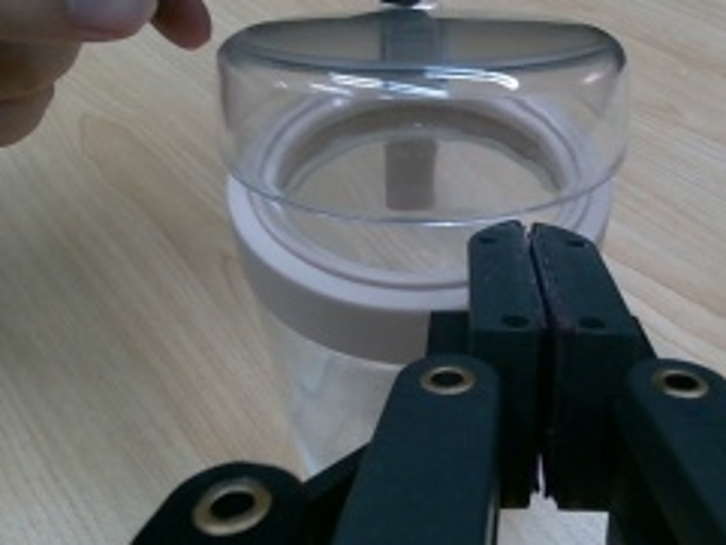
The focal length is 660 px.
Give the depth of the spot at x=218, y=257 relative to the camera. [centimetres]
25.7 cm from the camera.
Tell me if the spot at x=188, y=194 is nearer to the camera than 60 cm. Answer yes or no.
yes
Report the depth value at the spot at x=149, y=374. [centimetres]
Looks like 22.1 cm.
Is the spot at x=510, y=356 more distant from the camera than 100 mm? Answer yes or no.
no
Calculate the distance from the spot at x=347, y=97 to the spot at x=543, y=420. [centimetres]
Just about 7.3 cm.
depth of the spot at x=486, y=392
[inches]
Roughly 2.7 in.
